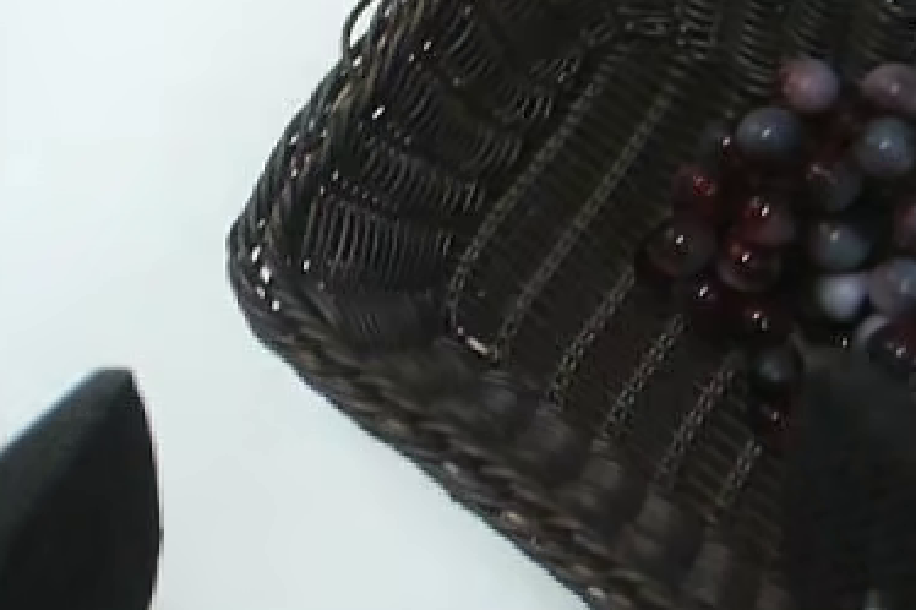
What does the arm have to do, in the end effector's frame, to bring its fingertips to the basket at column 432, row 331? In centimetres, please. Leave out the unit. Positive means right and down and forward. -0.9, 12.8, 24.6
